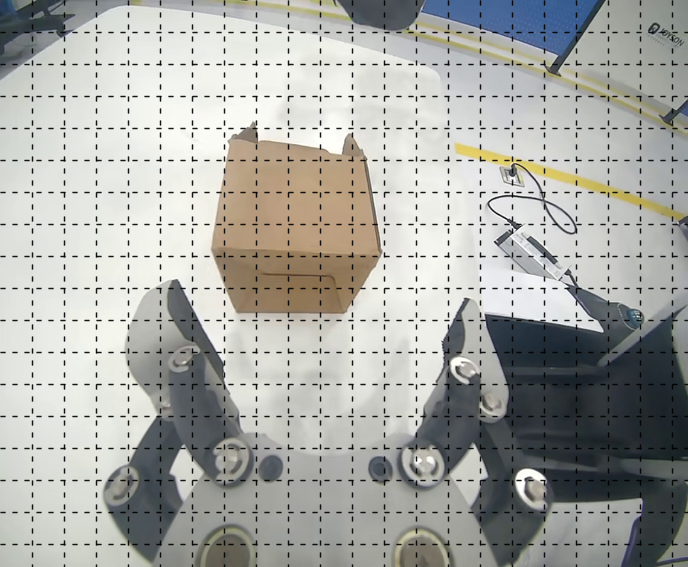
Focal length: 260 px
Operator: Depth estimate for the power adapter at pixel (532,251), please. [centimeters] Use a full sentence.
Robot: From the viewpoint of this photo, the power adapter at pixel (532,251) is 100 cm away.
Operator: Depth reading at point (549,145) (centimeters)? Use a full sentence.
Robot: From the viewpoint of this photo, point (549,145) is 151 cm away.
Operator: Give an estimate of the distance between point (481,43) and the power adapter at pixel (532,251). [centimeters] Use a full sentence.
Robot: The vector from point (481,43) to the power adapter at pixel (532,251) has a length of 237 cm.
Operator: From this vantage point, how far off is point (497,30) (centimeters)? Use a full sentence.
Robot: The depth of point (497,30) is 202 cm.
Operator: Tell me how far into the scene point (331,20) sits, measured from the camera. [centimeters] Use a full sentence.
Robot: Point (331,20) appears at a camera distance of 198 cm.
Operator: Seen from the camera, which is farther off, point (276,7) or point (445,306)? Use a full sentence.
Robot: When point (276,7) and point (445,306) are compared by camera distance, the farther is point (276,7).
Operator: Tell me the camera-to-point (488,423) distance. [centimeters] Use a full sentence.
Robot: In this image, the depth of point (488,423) is roughly 8 cm.
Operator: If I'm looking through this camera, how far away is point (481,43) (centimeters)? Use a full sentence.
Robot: Seen from the camera, point (481,43) lies at a depth of 210 cm.
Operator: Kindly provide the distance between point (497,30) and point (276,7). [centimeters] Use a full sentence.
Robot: The estimated distance from point (276,7) to point (497,30) is 191 cm.
